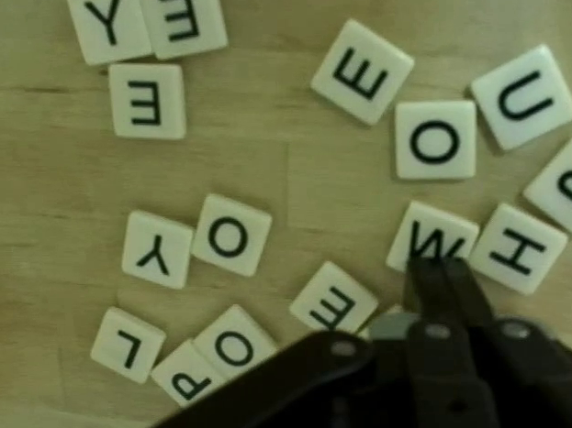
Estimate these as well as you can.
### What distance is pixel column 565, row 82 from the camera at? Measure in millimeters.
Roughly 152 millimeters.

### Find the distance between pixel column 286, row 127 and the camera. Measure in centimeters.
Roughly 17.3 centimeters from the viewpoint.

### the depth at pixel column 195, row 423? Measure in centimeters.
That's 9.9 centimeters.

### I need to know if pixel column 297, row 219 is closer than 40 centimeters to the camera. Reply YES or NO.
YES

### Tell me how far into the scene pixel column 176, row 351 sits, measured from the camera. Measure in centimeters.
Close to 19.8 centimeters.

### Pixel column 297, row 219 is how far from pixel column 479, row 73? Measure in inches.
Approximately 2.3 inches.

